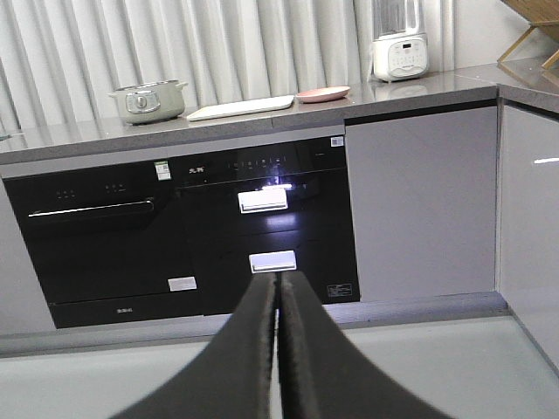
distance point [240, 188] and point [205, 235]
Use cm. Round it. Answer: 22cm.
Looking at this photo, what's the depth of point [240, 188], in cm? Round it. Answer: 146cm.
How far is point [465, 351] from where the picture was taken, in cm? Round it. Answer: 142cm.
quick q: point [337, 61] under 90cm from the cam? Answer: No.
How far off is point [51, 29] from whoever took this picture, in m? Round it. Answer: 1.95m.
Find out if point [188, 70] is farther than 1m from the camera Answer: Yes.
